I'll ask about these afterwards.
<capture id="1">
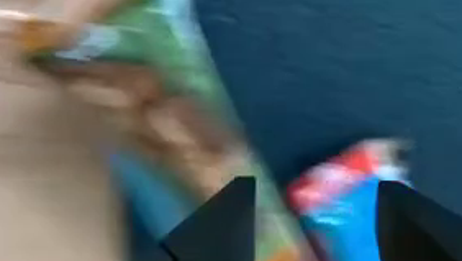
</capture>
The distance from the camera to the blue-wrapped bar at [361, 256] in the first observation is 15.3 cm.
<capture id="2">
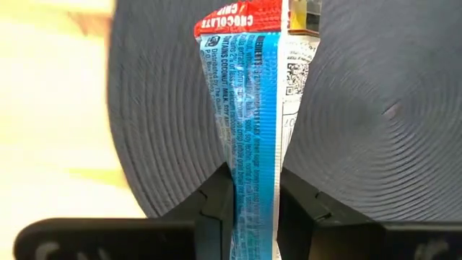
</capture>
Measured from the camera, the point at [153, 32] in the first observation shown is 12.0 cm away.
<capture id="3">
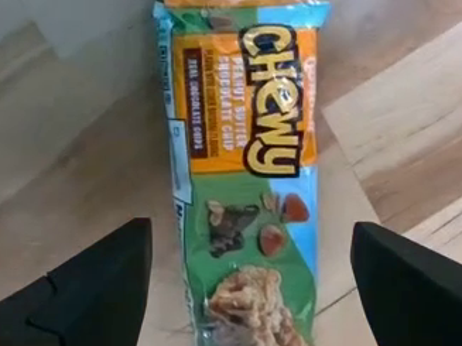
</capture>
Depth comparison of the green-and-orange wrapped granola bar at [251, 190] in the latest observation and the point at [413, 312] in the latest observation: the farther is the green-and-orange wrapped granola bar at [251, 190] in the latest observation.
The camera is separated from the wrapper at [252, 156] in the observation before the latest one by 7.3 cm.
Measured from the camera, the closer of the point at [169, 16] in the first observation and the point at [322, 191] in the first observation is the point at [169, 16] in the first observation.
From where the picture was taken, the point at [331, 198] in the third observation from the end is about 15.1 cm away.
